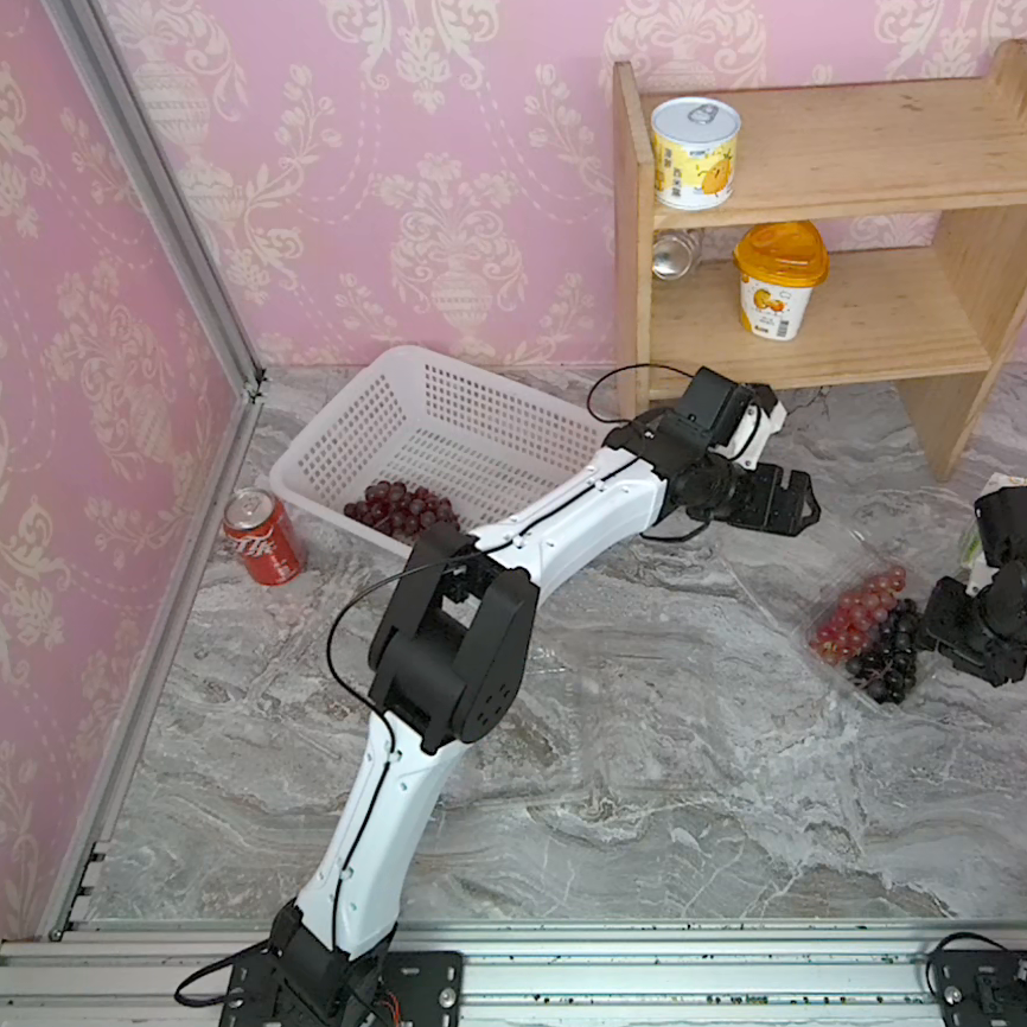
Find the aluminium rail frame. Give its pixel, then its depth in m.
(836, 1022), 0.745 m
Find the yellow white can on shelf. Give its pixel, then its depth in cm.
(694, 139), 71.6 cm
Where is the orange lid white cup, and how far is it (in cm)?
(778, 265), 89.5 cm
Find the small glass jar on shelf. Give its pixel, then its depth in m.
(675, 252), 0.965 m
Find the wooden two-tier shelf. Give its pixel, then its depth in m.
(898, 238), 1.100 m
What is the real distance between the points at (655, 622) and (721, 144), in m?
0.521
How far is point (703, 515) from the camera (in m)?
0.854
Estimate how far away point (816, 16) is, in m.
0.886
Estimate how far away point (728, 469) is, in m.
0.848
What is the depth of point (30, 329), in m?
0.825
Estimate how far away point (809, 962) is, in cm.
78.5
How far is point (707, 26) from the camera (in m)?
0.898
